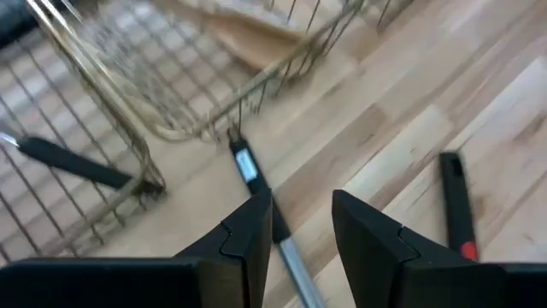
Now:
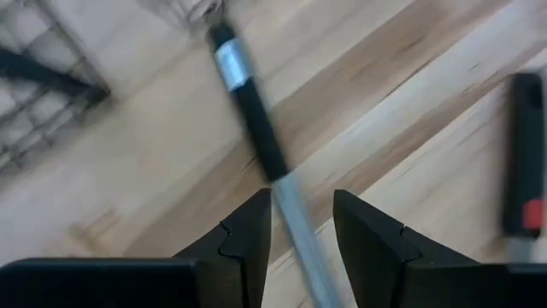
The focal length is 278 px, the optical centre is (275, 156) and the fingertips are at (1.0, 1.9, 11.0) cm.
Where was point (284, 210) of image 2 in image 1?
[289, 263]
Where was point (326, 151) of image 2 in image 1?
[314, 218]
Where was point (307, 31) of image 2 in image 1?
[294, 137]
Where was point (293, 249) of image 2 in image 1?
[298, 294]
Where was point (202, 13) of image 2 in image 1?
[225, 130]
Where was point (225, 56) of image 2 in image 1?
[242, 158]
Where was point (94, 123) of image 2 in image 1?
[153, 210]
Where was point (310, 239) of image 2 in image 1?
[311, 283]
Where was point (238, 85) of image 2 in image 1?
[252, 178]
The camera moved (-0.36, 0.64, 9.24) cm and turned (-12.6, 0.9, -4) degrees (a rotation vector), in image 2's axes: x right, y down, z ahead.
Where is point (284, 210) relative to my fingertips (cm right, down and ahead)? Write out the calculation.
Same point in image 1: (289, 263)
Lens distortion: small, but there's too little parallax to triangulate reliably
Depth ≈ 19.8 cm
Right of the camera = (x - centre x) * depth / focal length = (284 - 275) * 19.8 / 278 = 0.6 cm
Down from the camera = (y - centre y) * depth / focal length = (210 - 156) * 19.8 / 278 = 3.8 cm
Offset = (right, down, depth) - fingertips = (0.6, 3.8, 19.8) - (1.0, 1.9, 11.0) = (-0.4, 1.9, 8.8) cm
Would closing now pinch that exact spot? no
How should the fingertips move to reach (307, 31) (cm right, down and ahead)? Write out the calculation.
Same point in image 1: (294, 137)
Lens distortion: small
Without the rotation = (294, 137) rotated by (12.6, -0.9, 4) degrees = (294, 75)
Disparity in y = 75 - 31 = 44 px
Pixels from centre = 75 - 156 = -81 px
Depth = (focal length * move down - pixels from centre * move ahead) / disparity = (278 * 0.64 - (-81) * 9.24) / 44 = (177.92 - (-748.44)) / 44 = 926.36 / 44 = 21.1 cm
Right of the camera = (x - centre x) * depth / focal length = (307 - 275) * 21.1 / 278 = 2.4 cm
Down from the camera = (y - centre y) * depth / focal length = (31 - 156) * 21.1 / 278 = -9.5 cm
Offset = (right, down, depth) - fingertips = (2.4, -9.5, 21.1) - (1.0, 1.9, 11.0) = (1.4, -11.4, 10.1) cm
Would closing now pinch that exact spot? no
